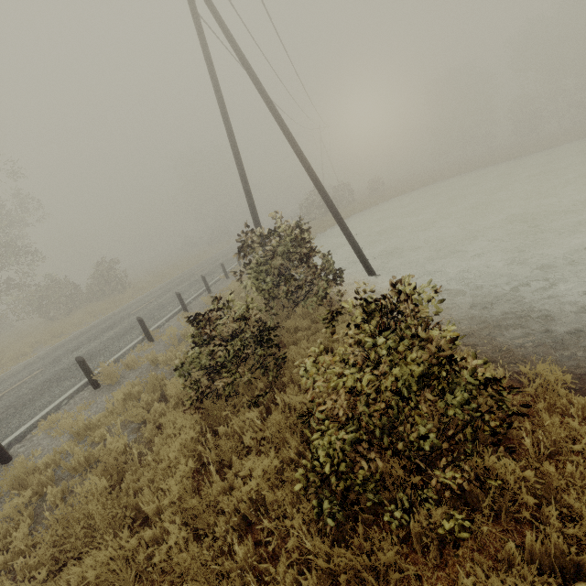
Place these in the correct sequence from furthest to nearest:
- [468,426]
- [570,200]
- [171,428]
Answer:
1. [570,200]
2. [171,428]
3. [468,426]

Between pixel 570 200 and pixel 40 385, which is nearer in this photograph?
pixel 40 385

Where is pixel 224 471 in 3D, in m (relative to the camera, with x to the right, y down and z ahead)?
(-0.98, 2.55, 4.20)

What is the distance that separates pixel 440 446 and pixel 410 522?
1.00m

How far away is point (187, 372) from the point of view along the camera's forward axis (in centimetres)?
510

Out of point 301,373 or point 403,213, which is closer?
point 301,373

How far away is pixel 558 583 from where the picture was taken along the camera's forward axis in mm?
2199

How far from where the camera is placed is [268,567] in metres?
2.96

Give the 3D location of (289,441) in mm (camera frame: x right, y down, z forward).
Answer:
(-45, 2091, 4117)

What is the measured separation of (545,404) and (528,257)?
6.38 m

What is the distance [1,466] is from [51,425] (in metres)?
1.04

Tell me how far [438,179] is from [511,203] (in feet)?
69.4

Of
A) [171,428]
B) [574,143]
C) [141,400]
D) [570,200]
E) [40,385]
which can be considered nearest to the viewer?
[171,428]

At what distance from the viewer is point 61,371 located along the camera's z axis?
10.2 metres

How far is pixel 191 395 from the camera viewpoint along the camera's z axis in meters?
5.68

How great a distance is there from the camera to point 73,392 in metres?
8.41

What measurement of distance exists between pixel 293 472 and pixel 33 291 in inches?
1038

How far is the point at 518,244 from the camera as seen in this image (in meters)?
9.48

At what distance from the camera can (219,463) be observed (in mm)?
4617

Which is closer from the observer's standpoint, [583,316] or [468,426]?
[468,426]

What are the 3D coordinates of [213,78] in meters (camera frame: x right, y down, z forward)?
(-2.54, -6.89, 9.40)
